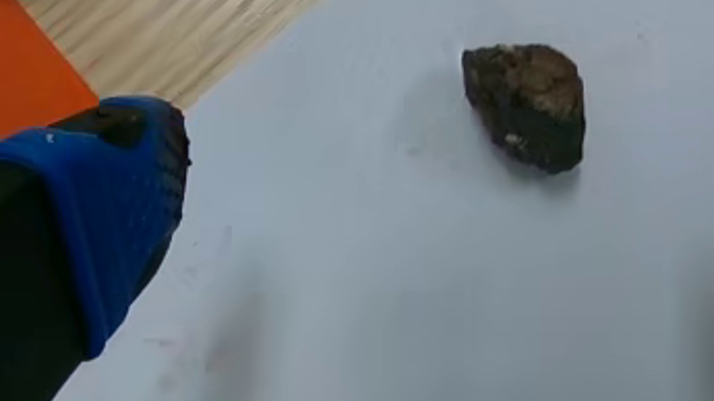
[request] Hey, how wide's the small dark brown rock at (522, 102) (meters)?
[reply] About 0.021 meters across.
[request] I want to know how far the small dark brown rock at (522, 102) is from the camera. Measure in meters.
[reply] Maybe 0.145 meters.
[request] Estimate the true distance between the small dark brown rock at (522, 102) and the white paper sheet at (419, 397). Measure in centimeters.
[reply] Looks like 6.1 centimeters.
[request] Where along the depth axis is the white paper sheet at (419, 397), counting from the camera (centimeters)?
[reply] Approximately 15.7 centimeters.
